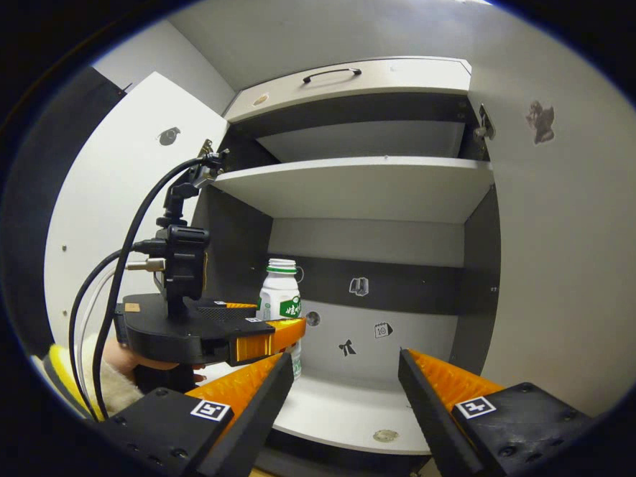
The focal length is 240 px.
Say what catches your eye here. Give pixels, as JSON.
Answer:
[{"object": "bottle", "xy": [279, 292]}, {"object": "handle", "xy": [331, 74]}, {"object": "small round disc", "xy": [386, 435]}, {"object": "pale sleeve", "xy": [123, 393]}]

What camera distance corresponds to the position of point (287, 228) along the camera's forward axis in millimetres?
587

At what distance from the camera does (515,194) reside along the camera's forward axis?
0.15m

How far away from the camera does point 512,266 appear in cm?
14.9

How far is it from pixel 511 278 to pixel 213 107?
0.60 metres

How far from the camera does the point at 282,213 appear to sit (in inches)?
22.49

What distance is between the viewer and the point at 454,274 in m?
0.41

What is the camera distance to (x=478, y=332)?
0.24 meters

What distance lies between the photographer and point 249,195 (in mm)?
467

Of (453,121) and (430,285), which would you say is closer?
(453,121)

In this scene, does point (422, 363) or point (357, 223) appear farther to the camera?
point (357, 223)

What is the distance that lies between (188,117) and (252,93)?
0.17m

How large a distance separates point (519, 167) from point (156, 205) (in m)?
0.47

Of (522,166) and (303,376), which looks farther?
(303,376)

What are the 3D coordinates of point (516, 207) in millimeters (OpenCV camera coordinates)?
(177, -36, 147)

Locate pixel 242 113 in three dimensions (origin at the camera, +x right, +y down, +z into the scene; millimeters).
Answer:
(-164, -294, 392)

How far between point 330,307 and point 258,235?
26.7cm

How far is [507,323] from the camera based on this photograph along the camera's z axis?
0.453 ft
